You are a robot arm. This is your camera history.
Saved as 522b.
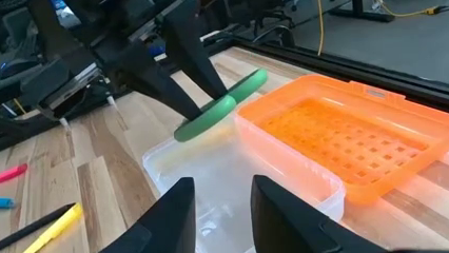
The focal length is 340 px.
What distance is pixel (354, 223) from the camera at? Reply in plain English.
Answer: The distance between the lens and pixel (354, 223) is 302 millimeters.
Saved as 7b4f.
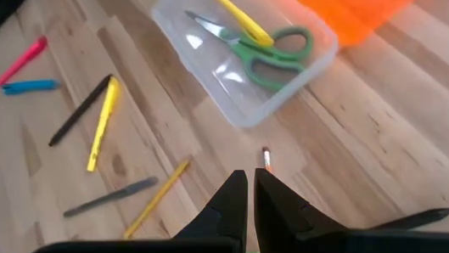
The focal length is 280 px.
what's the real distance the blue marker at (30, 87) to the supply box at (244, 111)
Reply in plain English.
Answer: The distance from the blue marker at (30, 87) to the supply box at (244, 111) is 384 millimeters.
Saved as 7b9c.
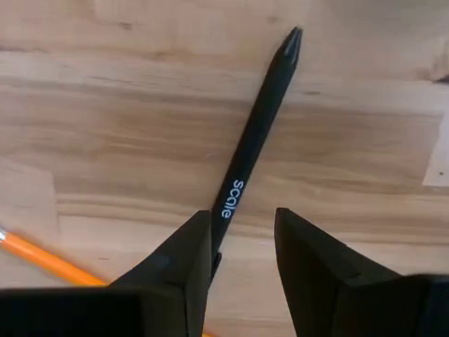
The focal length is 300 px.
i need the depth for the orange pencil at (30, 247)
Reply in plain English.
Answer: From where the picture was taken, the orange pencil at (30, 247) is about 139 millimeters away.
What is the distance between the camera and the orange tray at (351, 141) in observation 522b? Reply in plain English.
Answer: The orange tray at (351, 141) in observation 522b appears at a camera distance of 390 millimeters.
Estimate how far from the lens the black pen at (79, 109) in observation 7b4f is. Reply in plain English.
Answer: The black pen at (79, 109) in observation 7b4f appears at a camera distance of 405 millimeters.
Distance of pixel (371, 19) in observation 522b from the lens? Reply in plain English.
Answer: The depth of pixel (371, 19) in observation 522b is 3302 millimeters.
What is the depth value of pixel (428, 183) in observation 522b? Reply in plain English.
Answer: Seen from the camera, pixel (428, 183) in observation 522b lies at a depth of 319 millimeters.
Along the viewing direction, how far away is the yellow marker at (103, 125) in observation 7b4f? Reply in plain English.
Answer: The yellow marker at (103, 125) in observation 7b4f appears at a camera distance of 379 millimeters.
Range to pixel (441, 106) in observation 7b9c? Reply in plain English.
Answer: The distance between the lens and pixel (441, 106) in observation 7b9c is 135 millimeters.
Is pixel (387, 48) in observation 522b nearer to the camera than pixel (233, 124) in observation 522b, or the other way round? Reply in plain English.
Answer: Comparing pixel (233, 124) in observation 522b and pixel (387, 48) in observation 522b, the smaller distance from the camera belongs to pixel (233, 124) in observation 522b.
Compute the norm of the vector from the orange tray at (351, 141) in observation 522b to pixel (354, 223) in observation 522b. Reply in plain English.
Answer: From the orange tray at (351, 141) in observation 522b to pixel (354, 223) in observation 522b it is 114 millimeters.
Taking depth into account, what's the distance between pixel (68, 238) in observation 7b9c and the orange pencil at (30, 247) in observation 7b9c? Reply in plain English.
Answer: The real-world distance between pixel (68, 238) in observation 7b9c and the orange pencil at (30, 247) in observation 7b9c is approximately 17 millimeters.
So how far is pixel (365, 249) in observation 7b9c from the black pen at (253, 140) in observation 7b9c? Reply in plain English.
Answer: Going straight from pixel (365, 249) in observation 7b9c to the black pen at (253, 140) in observation 7b9c covers 81 millimeters.
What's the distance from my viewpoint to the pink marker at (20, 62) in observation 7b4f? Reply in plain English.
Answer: The range from the camera to the pink marker at (20, 62) in observation 7b4f is 490 millimeters.
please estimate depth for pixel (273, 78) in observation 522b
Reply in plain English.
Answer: From the lens, pixel (273, 78) in observation 522b is about 598 millimeters away.
